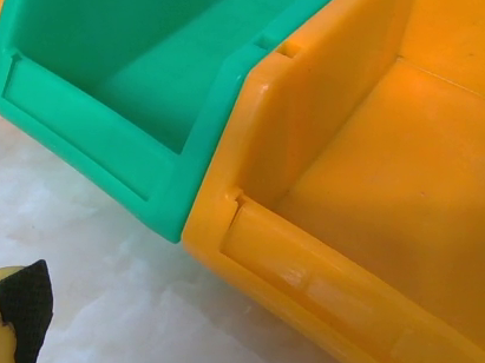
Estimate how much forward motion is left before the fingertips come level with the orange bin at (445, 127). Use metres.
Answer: About 0.143 m.
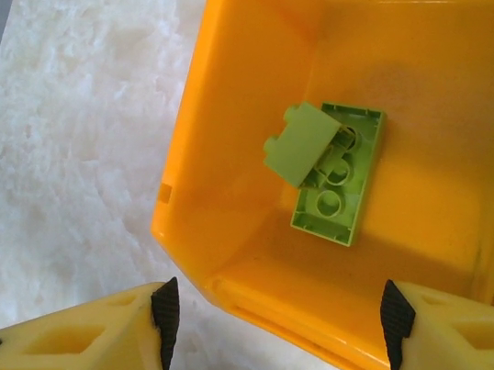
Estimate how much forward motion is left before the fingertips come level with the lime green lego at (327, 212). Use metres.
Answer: About 0.079 m.
